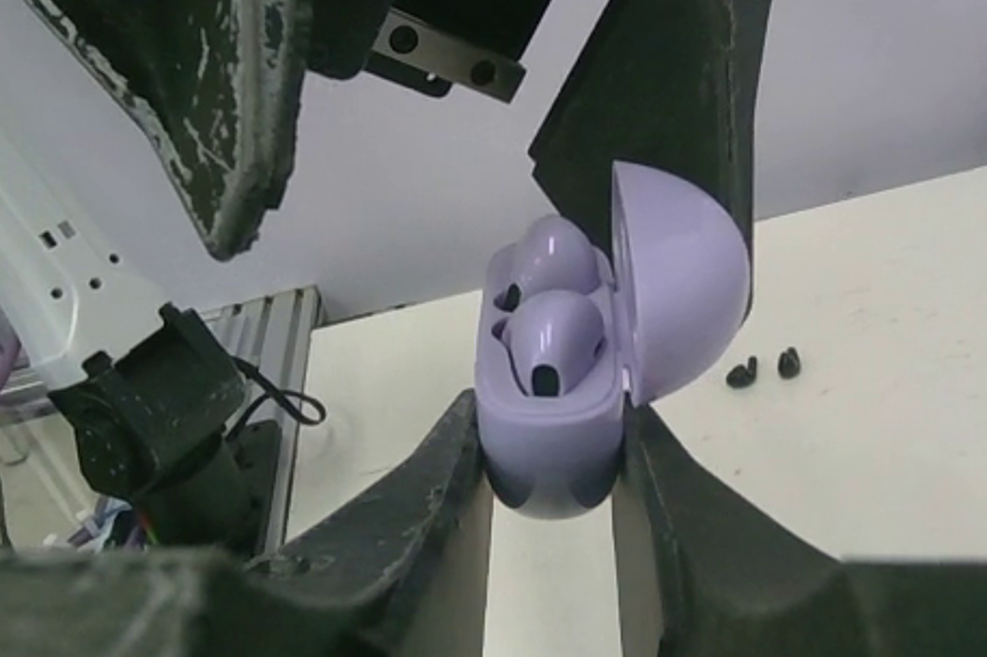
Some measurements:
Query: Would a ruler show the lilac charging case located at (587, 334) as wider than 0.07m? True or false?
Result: false
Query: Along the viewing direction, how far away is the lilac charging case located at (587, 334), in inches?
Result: 4.4in
